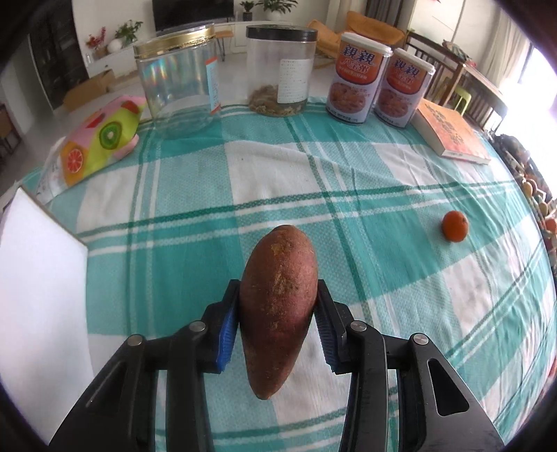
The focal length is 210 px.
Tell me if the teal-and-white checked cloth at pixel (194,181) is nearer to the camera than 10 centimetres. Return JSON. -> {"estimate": false}
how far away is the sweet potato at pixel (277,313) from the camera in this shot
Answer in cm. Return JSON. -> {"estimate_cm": 8.9}
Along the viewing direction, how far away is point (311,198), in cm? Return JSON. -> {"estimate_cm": 20.5}
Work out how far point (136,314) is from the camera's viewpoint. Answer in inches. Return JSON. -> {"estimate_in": 5.6}
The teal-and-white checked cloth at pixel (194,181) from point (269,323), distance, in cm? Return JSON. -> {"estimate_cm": 17.0}
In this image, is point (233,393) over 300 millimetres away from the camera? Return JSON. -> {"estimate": false}
